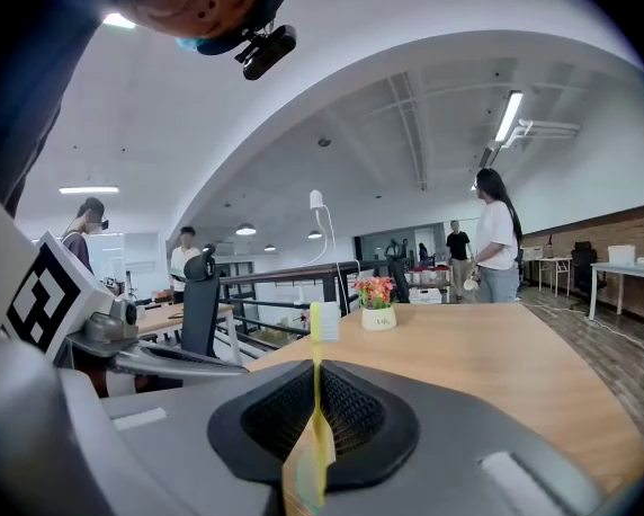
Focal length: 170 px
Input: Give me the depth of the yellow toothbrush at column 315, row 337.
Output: 9.9 cm
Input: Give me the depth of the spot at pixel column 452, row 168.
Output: 383.5 cm
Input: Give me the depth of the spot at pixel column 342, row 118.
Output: 245.5 cm
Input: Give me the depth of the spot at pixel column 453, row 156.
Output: 332.2 cm
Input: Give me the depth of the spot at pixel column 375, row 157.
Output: 357.3 cm
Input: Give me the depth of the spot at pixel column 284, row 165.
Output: 341.7 cm
